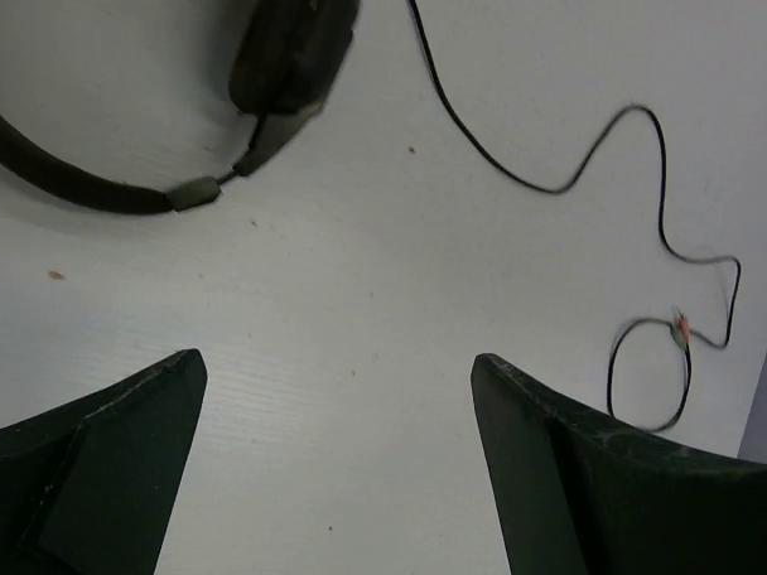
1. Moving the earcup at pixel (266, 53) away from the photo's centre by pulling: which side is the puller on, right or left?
Left.
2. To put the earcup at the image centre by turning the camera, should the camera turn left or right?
Left.
